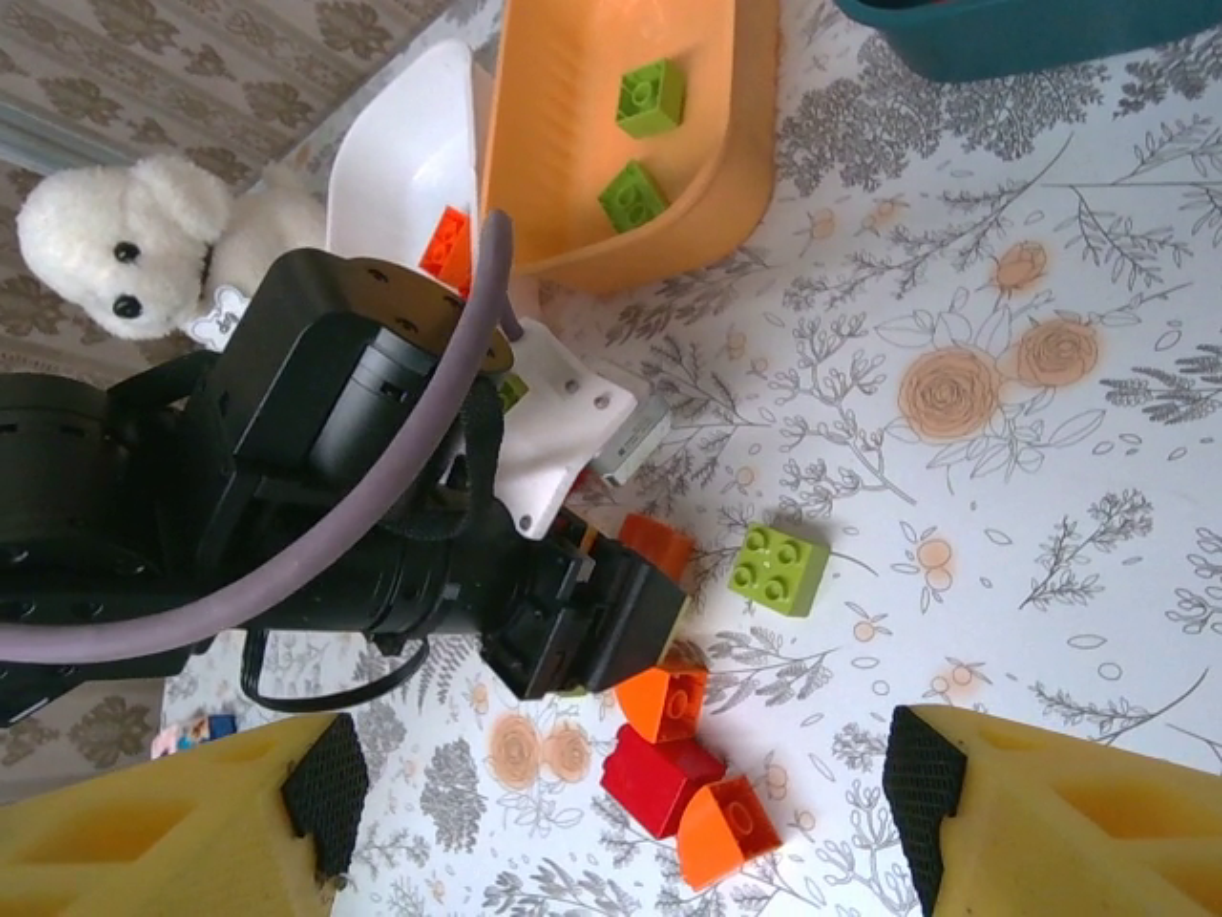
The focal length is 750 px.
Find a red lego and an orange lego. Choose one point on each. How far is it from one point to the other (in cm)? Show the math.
Red lego: pixel (652, 782), depth: about 31.8 cm
Orange lego: pixel (728, 830), depth: about 29.3 cm
Gap in the image plane: about 3.0 cm
Depth gap = 31.8 - 29.3 = 2.5 cm
Total distance = sqrt(gap in the image plane^2 + depth gap^2) = sqrt(3.0^2 + 2.5^2) = 3.9 cm
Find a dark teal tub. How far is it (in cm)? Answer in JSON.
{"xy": [957, 39], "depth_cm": 27.8}
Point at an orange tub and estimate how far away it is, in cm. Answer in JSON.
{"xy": [558, 148], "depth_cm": 46.4}
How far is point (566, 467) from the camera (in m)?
0.267
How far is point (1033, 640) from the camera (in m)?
0.265
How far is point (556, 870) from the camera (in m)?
0.381
